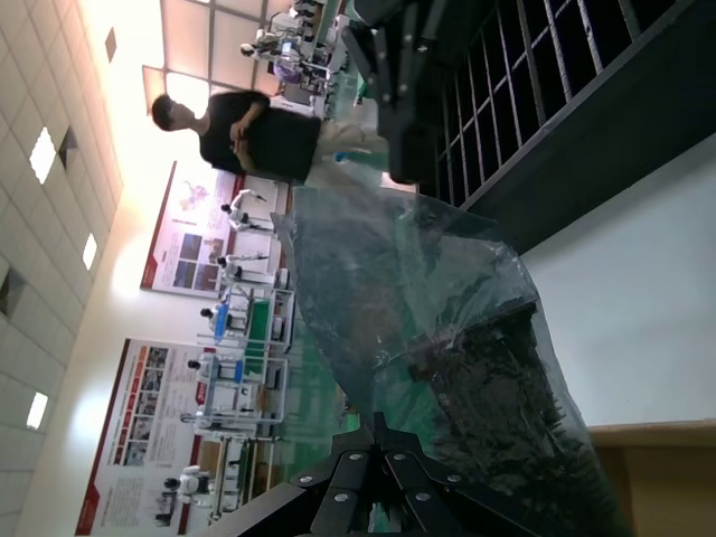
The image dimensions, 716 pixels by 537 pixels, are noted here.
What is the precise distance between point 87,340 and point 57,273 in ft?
4.87

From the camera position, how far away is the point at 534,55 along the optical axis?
0.48 metres

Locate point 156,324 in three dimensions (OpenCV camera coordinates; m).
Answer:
(-3.156, 0.930, 6.935)

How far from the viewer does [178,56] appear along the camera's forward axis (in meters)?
6.86

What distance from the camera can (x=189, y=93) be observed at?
7.34 metres

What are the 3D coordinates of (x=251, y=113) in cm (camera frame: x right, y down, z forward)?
(-58.9, -86.7, 248.3)

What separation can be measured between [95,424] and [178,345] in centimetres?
155.8

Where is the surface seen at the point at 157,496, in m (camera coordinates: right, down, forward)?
(-2.791, 3.242, 6.130)

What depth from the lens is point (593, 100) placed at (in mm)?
351

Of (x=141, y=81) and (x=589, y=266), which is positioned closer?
(x=589, y=266)

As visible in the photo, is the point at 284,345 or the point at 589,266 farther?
the point at 284,345

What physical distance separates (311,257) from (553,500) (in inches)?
6.12

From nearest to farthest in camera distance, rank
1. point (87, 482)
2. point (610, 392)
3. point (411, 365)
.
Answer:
point (411, 365)
point (610, 392)
point (87, 482)

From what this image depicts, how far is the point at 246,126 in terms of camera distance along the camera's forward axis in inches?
97.65

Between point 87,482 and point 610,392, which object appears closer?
point 610,392

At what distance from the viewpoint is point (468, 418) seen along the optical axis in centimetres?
20.3

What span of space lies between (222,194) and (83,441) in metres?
4.29

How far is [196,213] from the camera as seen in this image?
7.45 meters

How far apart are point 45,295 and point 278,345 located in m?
2.97

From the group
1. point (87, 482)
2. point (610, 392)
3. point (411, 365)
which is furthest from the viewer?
point (87, 482)

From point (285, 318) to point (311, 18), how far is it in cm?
388.7

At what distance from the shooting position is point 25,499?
5787 mm

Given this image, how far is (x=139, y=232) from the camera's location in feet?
23.99
